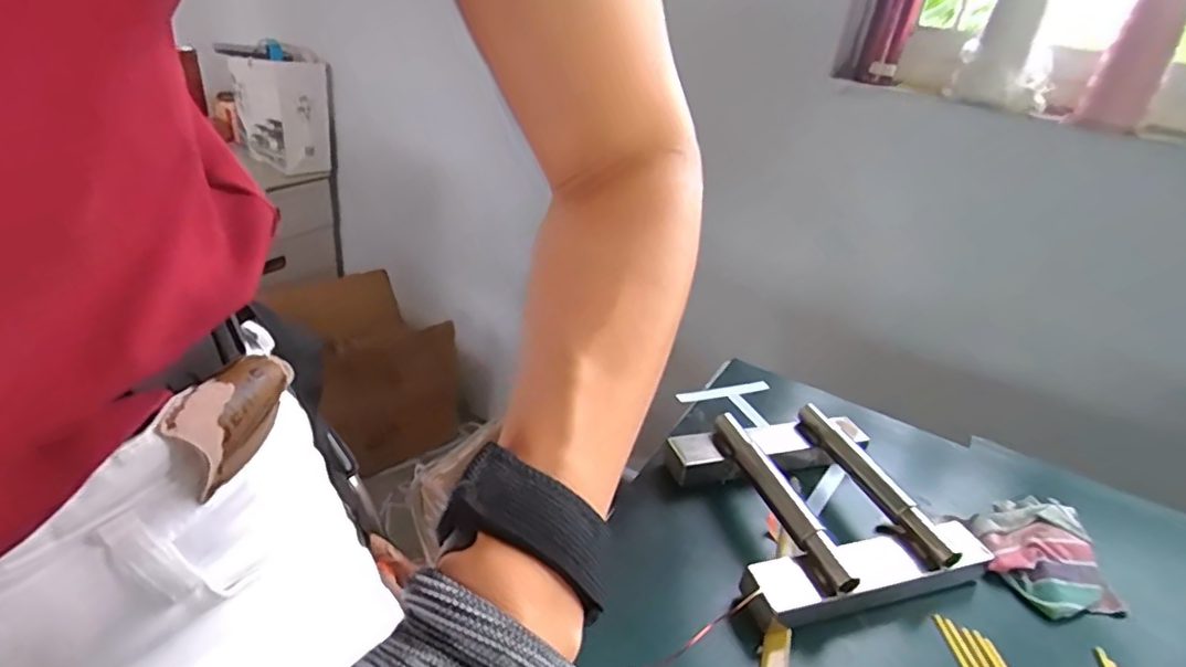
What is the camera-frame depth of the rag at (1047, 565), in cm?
49.5
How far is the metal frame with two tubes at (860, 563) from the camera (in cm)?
50.6
